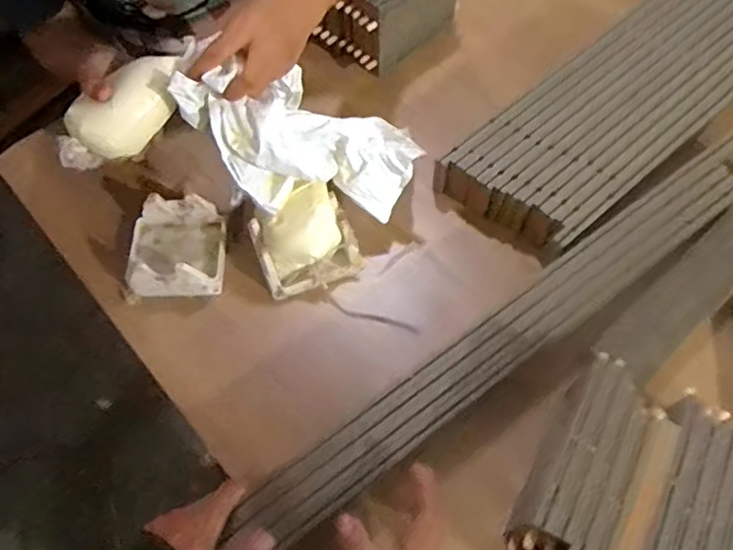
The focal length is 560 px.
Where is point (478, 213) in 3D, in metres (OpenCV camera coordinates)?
(0.135, -0.074, 0.676)

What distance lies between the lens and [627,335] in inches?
23.30

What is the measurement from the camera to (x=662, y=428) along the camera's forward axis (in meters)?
0.452

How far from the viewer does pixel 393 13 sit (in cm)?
74.8

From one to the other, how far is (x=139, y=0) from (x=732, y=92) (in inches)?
29.18

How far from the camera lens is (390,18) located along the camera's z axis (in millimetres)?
751

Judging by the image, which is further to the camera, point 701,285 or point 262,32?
point 701,285

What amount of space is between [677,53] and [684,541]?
608 millimetres

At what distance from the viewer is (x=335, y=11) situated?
2.450ft

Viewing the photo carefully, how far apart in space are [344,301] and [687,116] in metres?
0.477

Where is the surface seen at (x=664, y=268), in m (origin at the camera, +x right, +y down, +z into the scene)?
(0.332, -0.007, 0.624)

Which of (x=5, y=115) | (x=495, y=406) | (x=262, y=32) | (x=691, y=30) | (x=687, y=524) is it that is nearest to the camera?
(x=687, y=524)

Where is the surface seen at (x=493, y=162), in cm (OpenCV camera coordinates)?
(15.0, -13.3, 66.1)

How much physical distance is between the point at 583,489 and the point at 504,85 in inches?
23.16

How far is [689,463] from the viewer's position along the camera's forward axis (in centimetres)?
43.9

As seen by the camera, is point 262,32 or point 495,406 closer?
point 262,32

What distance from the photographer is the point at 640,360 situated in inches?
22.78

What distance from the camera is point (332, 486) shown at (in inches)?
19.42

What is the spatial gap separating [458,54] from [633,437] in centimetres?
60.7

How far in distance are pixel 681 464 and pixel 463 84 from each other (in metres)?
0.583

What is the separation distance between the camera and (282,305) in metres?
0.647

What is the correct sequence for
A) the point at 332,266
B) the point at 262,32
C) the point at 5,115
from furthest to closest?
the point at 5,115
the point at 332,266
the point at 262,32

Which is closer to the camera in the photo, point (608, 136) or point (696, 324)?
point (696, 324)
